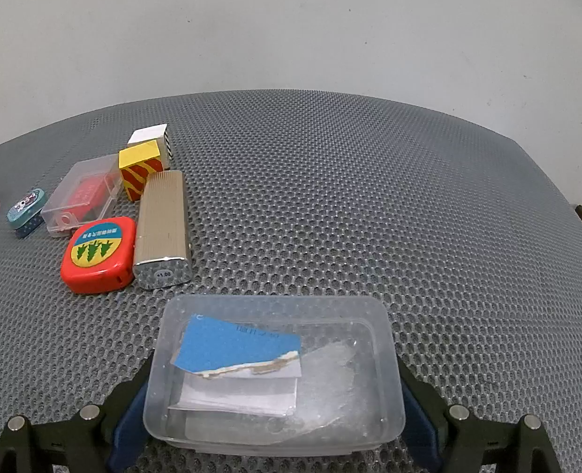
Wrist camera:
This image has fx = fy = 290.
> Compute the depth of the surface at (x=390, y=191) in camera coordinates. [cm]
22.1
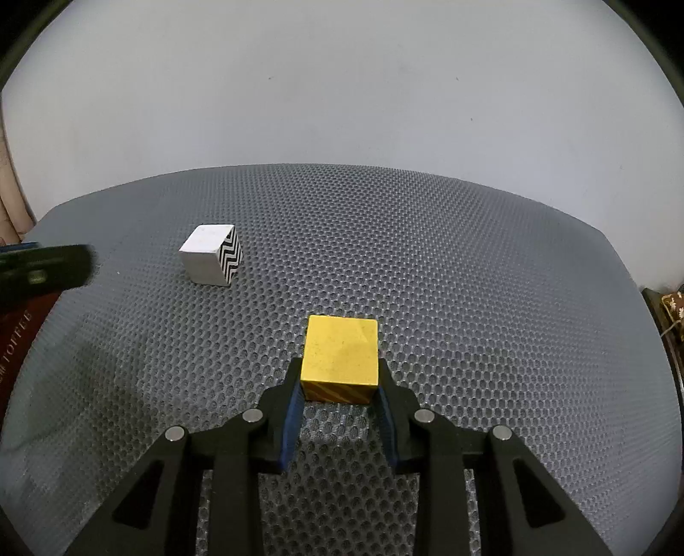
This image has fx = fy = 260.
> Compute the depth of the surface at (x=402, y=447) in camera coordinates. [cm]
6.6
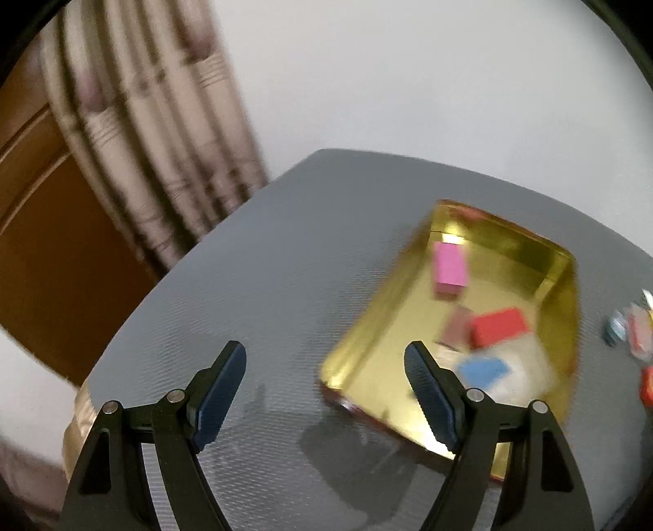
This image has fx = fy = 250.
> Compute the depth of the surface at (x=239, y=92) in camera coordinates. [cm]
53.2
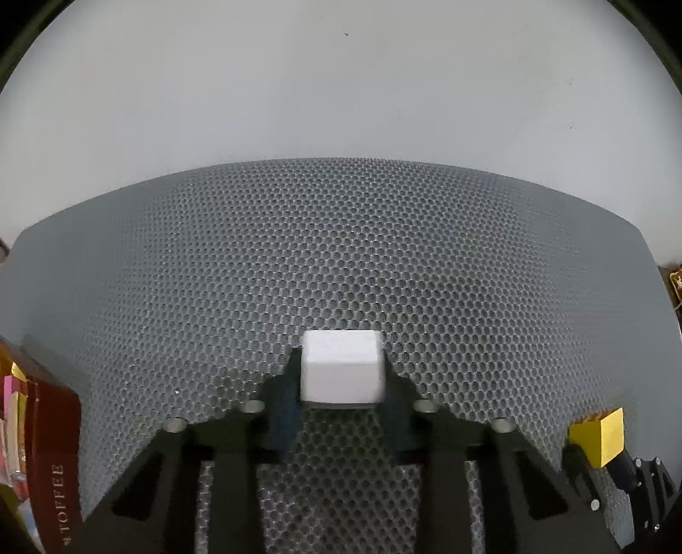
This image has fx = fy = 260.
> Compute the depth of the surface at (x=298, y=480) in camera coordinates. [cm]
11.0
